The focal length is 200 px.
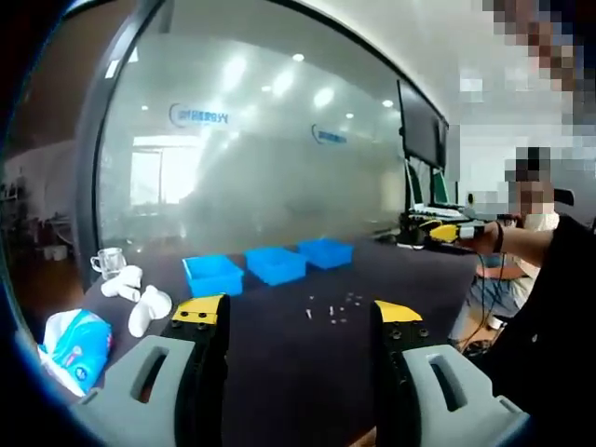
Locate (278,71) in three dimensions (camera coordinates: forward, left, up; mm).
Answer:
(747, 117, 688)

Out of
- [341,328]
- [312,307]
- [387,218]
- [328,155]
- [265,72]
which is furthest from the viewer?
[387,218]

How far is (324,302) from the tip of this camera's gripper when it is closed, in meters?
0.275

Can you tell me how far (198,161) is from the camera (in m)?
0.620

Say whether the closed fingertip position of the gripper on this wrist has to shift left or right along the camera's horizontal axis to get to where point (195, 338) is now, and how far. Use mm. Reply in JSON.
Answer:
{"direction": "left", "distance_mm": 44}

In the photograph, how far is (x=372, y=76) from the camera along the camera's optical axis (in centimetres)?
114.9

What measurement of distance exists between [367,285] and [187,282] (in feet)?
1.459

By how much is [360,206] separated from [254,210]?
2.116ft

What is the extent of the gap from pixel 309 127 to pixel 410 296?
818 mm

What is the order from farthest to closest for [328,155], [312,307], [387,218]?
[387,218]
[328,155]
[312,307]

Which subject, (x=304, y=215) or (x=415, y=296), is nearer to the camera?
(x=415, y=296)

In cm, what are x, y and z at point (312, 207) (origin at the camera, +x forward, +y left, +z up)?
(92.6, -4.2, 4.4)

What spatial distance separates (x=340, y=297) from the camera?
1.262 feet

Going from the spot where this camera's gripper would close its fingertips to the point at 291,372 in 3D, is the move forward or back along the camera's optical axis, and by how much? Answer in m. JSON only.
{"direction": "forward", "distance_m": 0.058}

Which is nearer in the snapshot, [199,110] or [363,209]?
[199,110]

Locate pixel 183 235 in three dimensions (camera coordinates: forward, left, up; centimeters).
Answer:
(61.2, 42.7, -6.7)

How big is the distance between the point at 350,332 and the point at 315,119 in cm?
91.1

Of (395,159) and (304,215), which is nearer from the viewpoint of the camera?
(304,215)

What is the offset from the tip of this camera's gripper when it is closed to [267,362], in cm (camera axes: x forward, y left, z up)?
(7.5, 4.3, -13.7)

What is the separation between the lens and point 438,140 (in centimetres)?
105.3

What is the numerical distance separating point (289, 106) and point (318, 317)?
84.0 centimetres

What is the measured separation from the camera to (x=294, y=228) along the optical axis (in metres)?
0.880

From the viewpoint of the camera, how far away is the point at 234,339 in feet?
0.787

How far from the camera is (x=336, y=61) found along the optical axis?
94.2cm

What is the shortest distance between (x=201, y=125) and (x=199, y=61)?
1.016 ft

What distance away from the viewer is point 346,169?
3.412ft

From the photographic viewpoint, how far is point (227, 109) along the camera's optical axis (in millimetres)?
652
